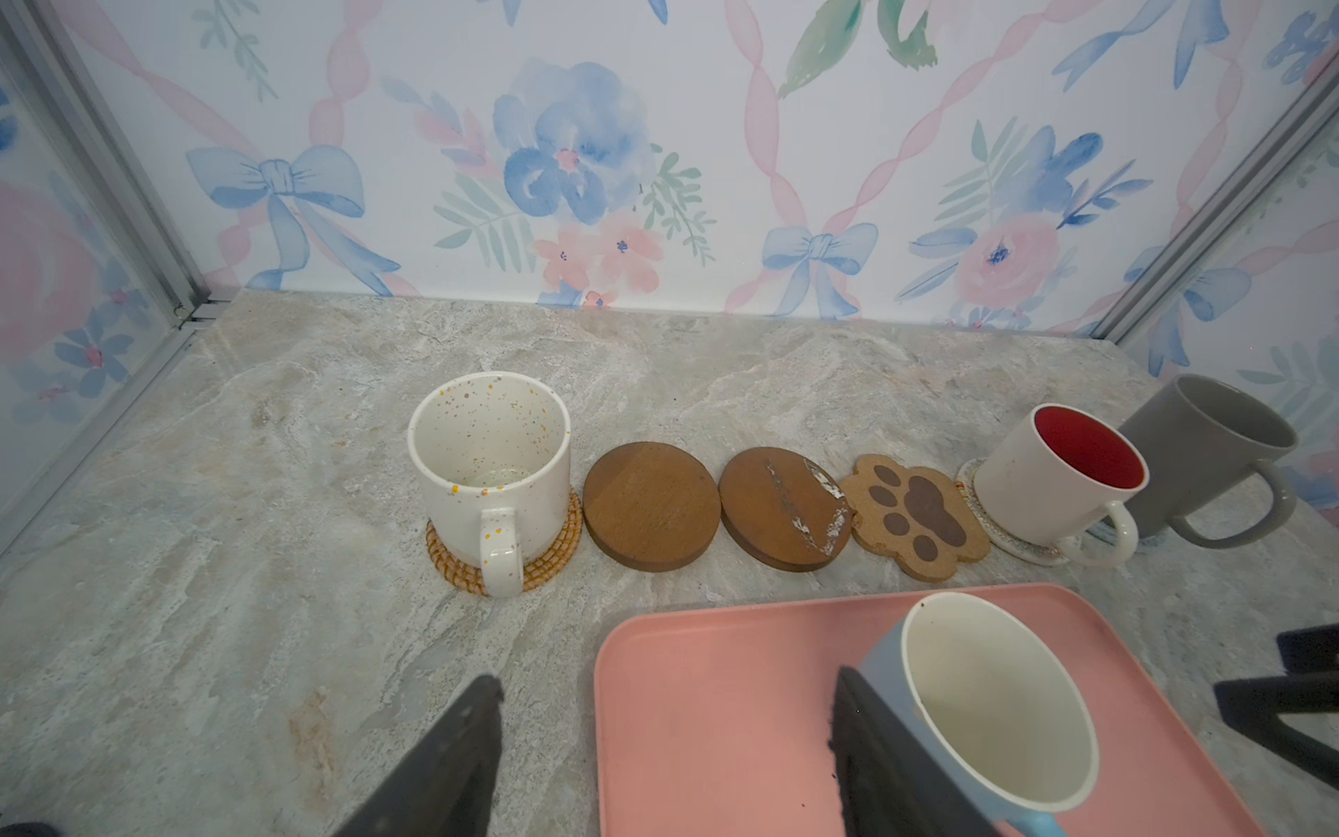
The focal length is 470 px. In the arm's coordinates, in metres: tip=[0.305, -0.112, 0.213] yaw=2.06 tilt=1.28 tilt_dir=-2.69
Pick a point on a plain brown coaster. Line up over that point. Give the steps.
Plain brown coaster: at (651, 506)
Going straight down, the gripper lands: below the picture
Gap right in the picture ≈ 0.020 m
Gap up in the picture ≈ 0.183 m
Picture right, in the arm's axes = (cos(yaw), sin(yaw)) = (cos(2.06), sin(2.06)) = (-0.470, 0.883)
Picture up, in the arm's axes = (-sin(yaw), cos(yaw)) = (-0.883, -0.470)
Move = gap right * picture right + gap up * picture up = 0.020 * (-0.470, 0.883) + 0.183 * (-0.883, -0.470) = (-0.171, -0.068) m
Goal = tip + move = (0.305, -0.112) + (-0.171, -0.068) = (0.134, -0.180) m
Distance to move = sqrt((-0.171)^2 + (-0.068)^2) = 0.184 m
Already lined up (within 0.02 m)? 0.184 >= 0.02, so no
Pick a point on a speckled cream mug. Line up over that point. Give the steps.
Speckled cream mug: at (489, 464)
Going straight down, the gripper lands: below the picture
Gap right in the picture ≈ -0.102 m
Gap up in the picture ≈ 0.196 m
Picture right, in the arm's axes = (cos(yaw), sin(yaw)) = (cos(2.06), sin(2.06)) = (-0.470, 0.883)
Picture up, in the arm's axes = (-sin(yaw), cos(yaw)) = (-0.883, -0.470)
Move = gap right * picture right + gap up * picture up = -0.102 * (-0.470, 0.883) + 0.196 * (-0.883, -0.470) = (-0.125, -0.182) m
Goal = tip + move = (0.305, -0.112) + (-0.125, -0.182) = (0.180, -0.294) m
Distance to move = sqrt((-0.125)^2 + (-0.182)^2) = 0.221 m
Already lined up (within 0.02 m)? 0.221 >= 0.02, so no
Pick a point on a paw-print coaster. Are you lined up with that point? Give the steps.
Paw-print coaster: at (916, 517)
Going straight down, the gripper lands: below the picture
Gap right in the picture ≈ 0.248 m
Gap up in the picture ≈ 0.203 m
Picture right, in the arm's axes = (cos(yaw), sin(yaw)) = (cos(2.06), sin(2.06)) = (-0.470, 0.883)
Picture up, in the arm's axes = (-sin(yaw), cos(yaw)) = (-0.883, -0.470)
Move = gap right * picture right + gap up * picture up = 0.248 * (-0.470, 0.883) + 0.203 * (-0.883, -0.470) = (-0.296, 0.124) m
Goal = tip + move = (0.305, -0.112) + (-0.296, 0.124) = (0.009, 0.012) m
Distance to move = sqrt((-0.296)^2 + 0.124^2) = 0.321 m
Lined up (within 0.02 m)? 0.321 >= 0.02, so no
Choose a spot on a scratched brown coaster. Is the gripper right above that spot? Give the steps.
Scratched brown coaster: at (782, 517)
Going straight down, the gripper lands: below the picture
Gap right in the picture ≈ 0.124 m
Gap up in the picture ≈ 0.187 m
Picture right, in the arm's axes = (cos(yaw), sin(yaw)) = (cos(2.06), sin(2.06)) = (-0.470, 0.883)
Picture up, in the arm's axes = (-sin(yaw), cos(yaw)) = (-0.883, -0.470)
Move = gap right * picture right + gap up * picture up = 0.124 * (-0.470, 0.883) + 0.187 * (-0.883, -0.470) = (-0.223, 0.022) m
Goal = tip + move = (0.305, -0.112) + (-0.223, 0.022) = (0.082, -0.090) m
Distance to move = sqrt((-0.223)^2 + 0.022^2) = 0.224 m
Lined up (within 0.02 m)? 0.224 >= 0.02, so no
